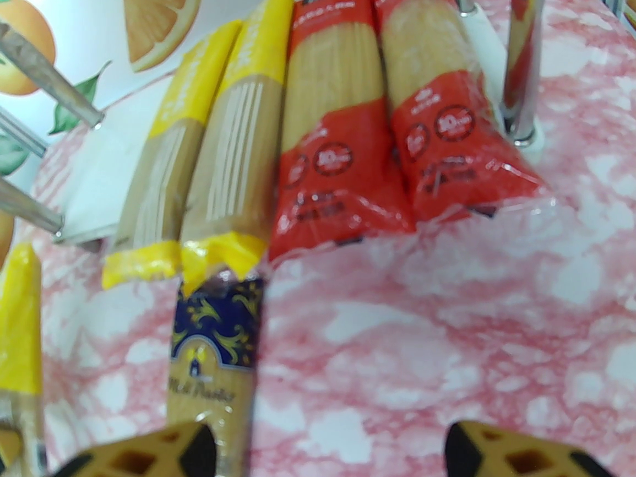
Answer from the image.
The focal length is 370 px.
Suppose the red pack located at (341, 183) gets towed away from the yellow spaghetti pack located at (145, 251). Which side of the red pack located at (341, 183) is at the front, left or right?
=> right
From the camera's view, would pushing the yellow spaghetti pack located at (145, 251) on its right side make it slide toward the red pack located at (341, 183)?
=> no
